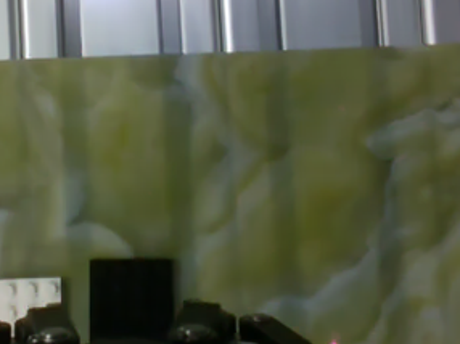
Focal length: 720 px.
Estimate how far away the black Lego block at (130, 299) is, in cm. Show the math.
Actual size ≈ 3.2 cm
Endpoints: (90, 299), (174, 299)
Apparent size = 174 − 90 = 84 px
Depth = focal length × actual size / apparent size = 720 × 3.2 / 84 = 27.4 cm
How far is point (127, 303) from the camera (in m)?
0.274
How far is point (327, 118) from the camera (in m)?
0.284
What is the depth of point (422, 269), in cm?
28.0
